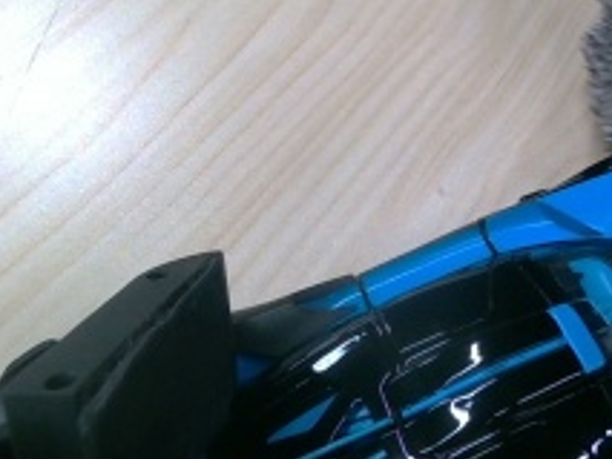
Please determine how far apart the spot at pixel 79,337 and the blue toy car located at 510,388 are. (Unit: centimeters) Around 5.7 cm.
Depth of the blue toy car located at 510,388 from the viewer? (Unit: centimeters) Around 8.7 cm.
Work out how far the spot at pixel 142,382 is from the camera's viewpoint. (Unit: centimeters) Around 7.1 cm.
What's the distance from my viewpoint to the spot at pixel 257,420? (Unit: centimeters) Around 8.5 cm.
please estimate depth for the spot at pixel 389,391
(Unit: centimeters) Around 9.1 cm.
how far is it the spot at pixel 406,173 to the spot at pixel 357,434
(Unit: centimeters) Around 7.7 cm.
